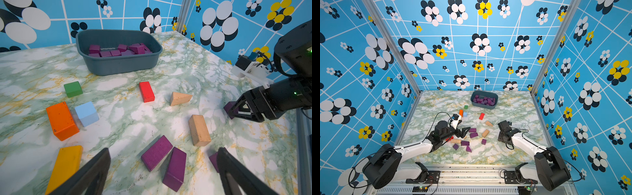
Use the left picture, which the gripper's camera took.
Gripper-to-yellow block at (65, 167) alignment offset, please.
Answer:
left by 14.5 cm; down by 8.3 cm
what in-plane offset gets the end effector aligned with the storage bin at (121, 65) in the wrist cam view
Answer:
left by 11.7 cm; up by 0.6 cm
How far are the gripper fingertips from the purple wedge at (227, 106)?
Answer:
roughly 31.2 cm
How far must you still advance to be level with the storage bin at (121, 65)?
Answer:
roughly 25.4 cm
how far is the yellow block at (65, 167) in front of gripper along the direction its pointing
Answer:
roughly 3.7 cm
